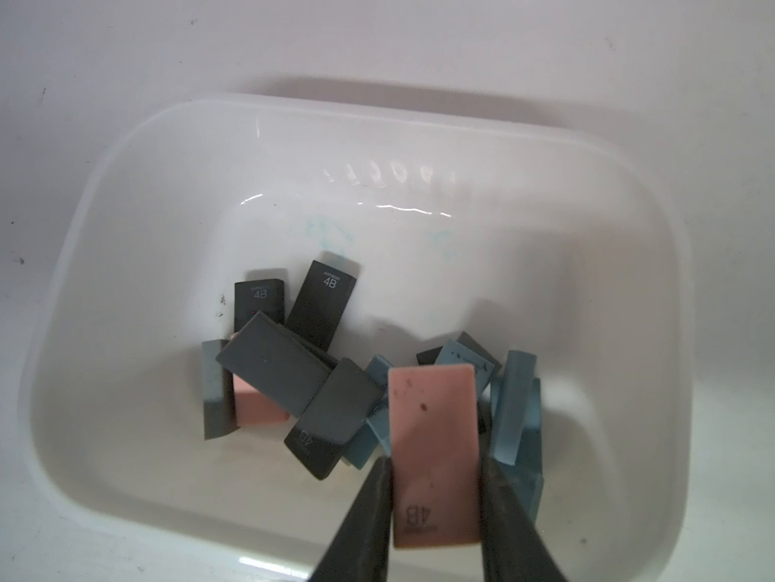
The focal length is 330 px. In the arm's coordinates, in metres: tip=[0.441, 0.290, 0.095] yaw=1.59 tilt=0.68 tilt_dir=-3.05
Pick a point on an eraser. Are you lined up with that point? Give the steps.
Eraser: pixel (431, 412)
Going straight down, the gripper lands at: (434, 473)
Gap right in the image ≈ -0.001 m
Gap up in the image ≈ 0.017 m
Image right, in the arm's axes = (cos(yaw), sin(yaw)) = (cos(1.59), sin(1.59)) = (-0.019, 1.000)
Image up, in the arm's axes = (-sin(yaw), cos(yaw)) = (-1.000, -0.019)
Move = gap right × image right + gap up × image up = -0.001 × (-0.019, 1.000) + 0.017 × (-1.000, -0.019) = (-0.017, -0.001) m
New position = tip + move = (0.441, 0.290) + (-0.017, -0.001) = (0.424, 0.289) m
Distance to move = √((-0.017)² + (-0.001)²) = 0.017 m
Lined up (within 0.02 m)? 0.017 < 0.02, so yes
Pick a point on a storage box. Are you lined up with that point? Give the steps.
Storage box: pixel (131, 211)
Going straight down, the gripper lands at: (434, 473)
Gap right in the image ≈ -0.143 m
Gap up in the image ≈ 0.093 m
Image right, in the arm's axes = (cos(yaw), sin(yaw)) = (cos(1.59), sin(1.59)) = (-0.019, 1.000)
Image up, in the arm's axes = (-sin(yaw), cos(yaw)) = (-1.000, -0.019)
Move = gap right × image right + gap up × image up = -0.143 × (-0.019, 1.000) + 0.093 × (-1.000, -0.019) = (-0.090, -0.145) m
New position = tip + move = (0.441, 0.290) + (-0.090, -0.145) = (0.351, 0.145) m
Distance to move = √((-0.090)² + (-0.145)²) = 0.171 m
Lined up (within 0.02 m)? 0.171 ≥ 0.02, so no
